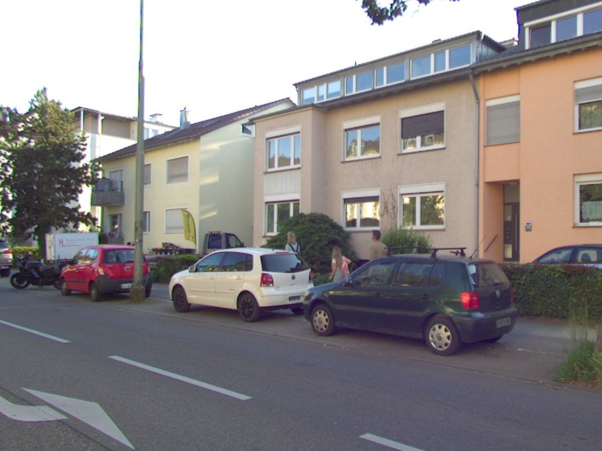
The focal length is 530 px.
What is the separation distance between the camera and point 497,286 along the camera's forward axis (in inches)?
293

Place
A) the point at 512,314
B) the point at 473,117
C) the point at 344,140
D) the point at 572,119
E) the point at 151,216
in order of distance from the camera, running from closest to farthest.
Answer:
the point at 512,314 → the point at 572,119 → the point at 473,117 → the point at 344,140 → the point at 151,216

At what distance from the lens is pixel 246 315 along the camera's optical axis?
10.9m

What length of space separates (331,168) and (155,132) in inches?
1182

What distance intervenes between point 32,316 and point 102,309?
1.95m

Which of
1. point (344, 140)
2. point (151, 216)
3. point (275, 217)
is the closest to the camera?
point (344, 140)

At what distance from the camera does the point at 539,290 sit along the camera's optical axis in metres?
10.3

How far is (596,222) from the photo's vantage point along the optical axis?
16.2 m

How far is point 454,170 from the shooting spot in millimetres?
19985

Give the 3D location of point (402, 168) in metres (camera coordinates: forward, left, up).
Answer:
(21.75, -4.22, 2.28)

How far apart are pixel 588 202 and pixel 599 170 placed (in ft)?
3.61

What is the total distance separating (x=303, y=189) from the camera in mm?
24662

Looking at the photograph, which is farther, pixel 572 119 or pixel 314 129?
pixel 314 129

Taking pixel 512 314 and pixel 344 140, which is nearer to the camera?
pixel 512 314

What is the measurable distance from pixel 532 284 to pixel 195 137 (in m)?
25.4

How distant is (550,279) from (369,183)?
13356 mm

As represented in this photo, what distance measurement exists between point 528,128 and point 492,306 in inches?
492

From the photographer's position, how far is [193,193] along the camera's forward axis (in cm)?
3317

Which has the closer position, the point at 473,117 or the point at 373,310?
the point at 373,310

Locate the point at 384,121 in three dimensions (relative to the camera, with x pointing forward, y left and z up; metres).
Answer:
(22.63, -3.56, 4.29)

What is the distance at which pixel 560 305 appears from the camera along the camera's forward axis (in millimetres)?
10009

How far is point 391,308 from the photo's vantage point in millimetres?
8082

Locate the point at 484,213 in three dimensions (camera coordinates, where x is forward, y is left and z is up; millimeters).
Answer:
(19106, -6732, 440)
